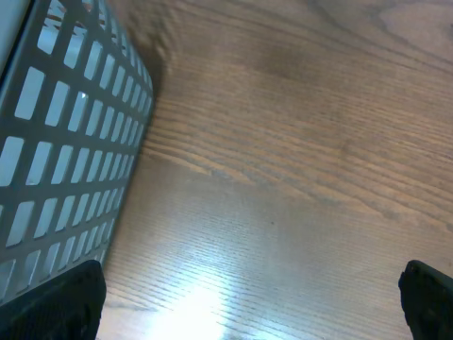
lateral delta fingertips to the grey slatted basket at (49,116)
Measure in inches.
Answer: left 4.8 in
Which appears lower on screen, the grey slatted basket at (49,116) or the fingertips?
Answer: the fingertips
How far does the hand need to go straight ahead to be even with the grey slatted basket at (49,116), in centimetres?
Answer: ~10.9 cm
